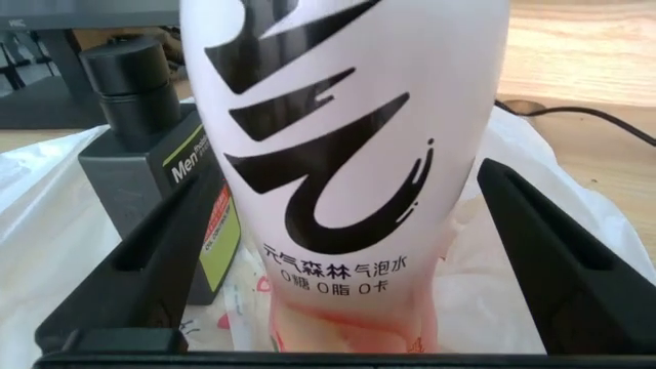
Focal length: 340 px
Estimate the extra distance from the camera to the surface at (578, 27) compared with the surface at (626, 281). In mm, please. Just the number.
245

Estimate the extra distance from the camera to the surface at (637, 97) compared with the surface at (586, 276). In mm, please. Just the number.
267

Estimate the extra distance from the camera to the surface at (576, 96) compared with the surface at (148, 177). In mm, please. Just the number.
221

Straight-line distance, the surface at (626, 281) to the surface at (578, 27)? In mm, please. Just the number.
346

Say the depth of the surface at (138, 62). In mm, please. Just the number.
131

Measure the surface at (586, 276) to the surface at (637, 97), straight line. In mm, please. Just the number.
388

